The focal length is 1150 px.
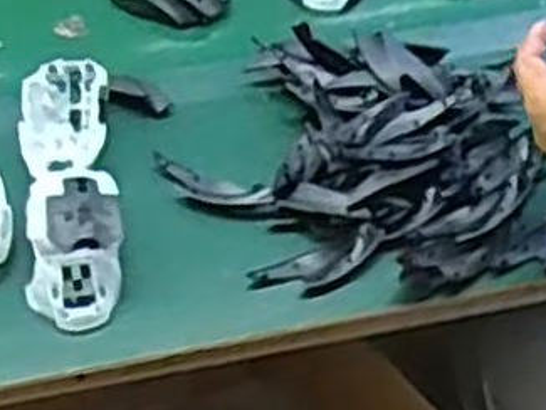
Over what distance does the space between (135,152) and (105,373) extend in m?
0.206

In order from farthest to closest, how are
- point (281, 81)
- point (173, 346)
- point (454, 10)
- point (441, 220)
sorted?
point (454, 10), point (281, 81), point (441, 220), point (173, 346)

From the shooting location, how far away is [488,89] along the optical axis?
0.965 metres

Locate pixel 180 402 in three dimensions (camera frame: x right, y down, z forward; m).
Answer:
(-0.086, 0.184, 1.066)

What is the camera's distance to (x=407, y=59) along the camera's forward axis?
961 mm

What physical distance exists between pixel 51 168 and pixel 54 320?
15.0 cm

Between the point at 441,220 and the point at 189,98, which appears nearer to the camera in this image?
the point at 441,220

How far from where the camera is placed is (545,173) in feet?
3.065

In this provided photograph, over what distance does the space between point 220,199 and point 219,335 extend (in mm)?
129

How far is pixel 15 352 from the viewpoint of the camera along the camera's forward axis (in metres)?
0.793

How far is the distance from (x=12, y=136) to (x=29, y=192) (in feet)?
0.367

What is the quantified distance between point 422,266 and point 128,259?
0.224m

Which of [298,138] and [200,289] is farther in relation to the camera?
[298,138]

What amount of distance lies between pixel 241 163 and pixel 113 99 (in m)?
0.123

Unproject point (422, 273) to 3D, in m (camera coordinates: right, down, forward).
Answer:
(0.108, 0.050, 0.856)

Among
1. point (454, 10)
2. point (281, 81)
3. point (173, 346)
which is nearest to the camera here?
point (173, 346)

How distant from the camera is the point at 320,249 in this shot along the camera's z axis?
864mm

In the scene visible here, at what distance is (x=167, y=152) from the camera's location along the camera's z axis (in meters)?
0.937

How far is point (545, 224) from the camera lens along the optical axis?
2.924ft

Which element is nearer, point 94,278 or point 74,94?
point 94,278

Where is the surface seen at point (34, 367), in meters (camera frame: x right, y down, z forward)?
(-0.165, 0.113, 0.786)

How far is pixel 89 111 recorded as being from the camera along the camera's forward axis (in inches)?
37.04

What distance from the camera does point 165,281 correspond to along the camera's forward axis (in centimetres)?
86.0
